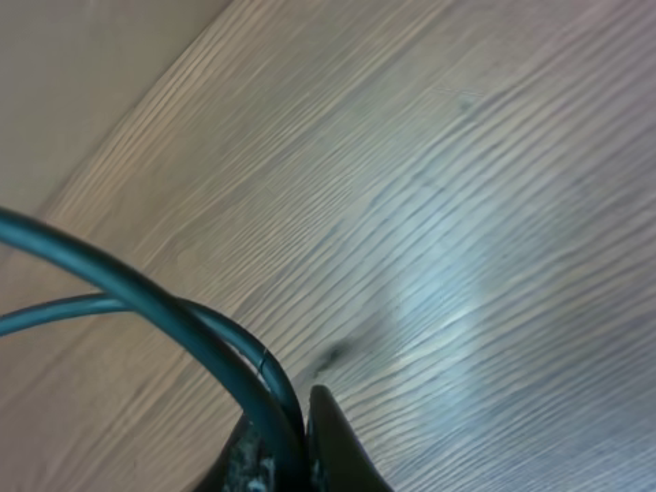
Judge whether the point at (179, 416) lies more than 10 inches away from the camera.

yes

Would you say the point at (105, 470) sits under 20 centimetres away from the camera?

no

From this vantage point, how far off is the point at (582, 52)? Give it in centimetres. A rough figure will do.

34

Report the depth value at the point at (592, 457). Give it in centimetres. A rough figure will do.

32

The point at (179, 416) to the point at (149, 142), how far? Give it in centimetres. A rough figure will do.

29

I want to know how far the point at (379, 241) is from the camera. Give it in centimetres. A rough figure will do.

38

